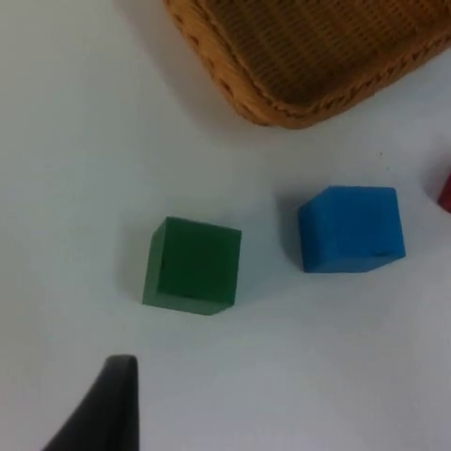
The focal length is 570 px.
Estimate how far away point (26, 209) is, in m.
0.39
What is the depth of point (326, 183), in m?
0.45
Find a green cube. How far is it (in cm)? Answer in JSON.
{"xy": [192, 264], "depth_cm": 35.2}
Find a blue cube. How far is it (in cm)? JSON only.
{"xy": [349, 228], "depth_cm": 38.1}
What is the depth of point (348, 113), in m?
0.47
